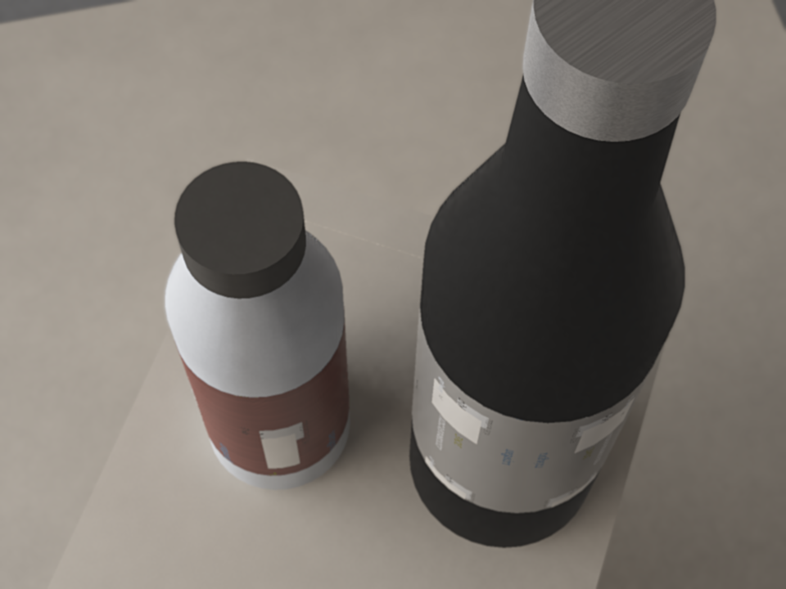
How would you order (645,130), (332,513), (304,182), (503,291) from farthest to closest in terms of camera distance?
(304,182) > (332,513) > (503,291) > (645,130)

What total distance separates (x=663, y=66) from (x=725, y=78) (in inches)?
31.21

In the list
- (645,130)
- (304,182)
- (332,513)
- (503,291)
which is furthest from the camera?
(304,182)

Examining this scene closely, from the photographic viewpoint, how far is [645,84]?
0.20 metres

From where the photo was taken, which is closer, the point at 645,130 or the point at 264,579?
the point at 645,130

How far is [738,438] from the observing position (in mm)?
839

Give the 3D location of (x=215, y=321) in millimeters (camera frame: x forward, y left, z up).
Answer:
(315, 43, -7)

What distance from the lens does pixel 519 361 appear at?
27.9 cm

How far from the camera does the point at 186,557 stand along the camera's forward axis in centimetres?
40.4

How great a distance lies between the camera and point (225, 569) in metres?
0.40

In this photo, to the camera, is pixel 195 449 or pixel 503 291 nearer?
pixel 503 291

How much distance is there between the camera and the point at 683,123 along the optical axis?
94.4 cm

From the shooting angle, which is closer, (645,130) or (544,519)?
(645,130)

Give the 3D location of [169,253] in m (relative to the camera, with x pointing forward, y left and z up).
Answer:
(0.893, 0.154, 0.029)

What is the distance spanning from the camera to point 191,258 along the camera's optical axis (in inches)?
11.58

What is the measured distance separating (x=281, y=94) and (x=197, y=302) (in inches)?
25.76

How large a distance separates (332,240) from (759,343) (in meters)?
0.50

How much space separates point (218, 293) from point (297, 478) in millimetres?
119

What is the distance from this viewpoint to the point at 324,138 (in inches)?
36.81

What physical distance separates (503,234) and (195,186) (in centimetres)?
8.1

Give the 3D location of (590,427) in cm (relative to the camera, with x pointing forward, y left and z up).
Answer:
(31.2, -4.8, -3.2)

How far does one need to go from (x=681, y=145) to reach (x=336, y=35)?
27.0 centimetres

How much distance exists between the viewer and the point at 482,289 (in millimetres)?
272
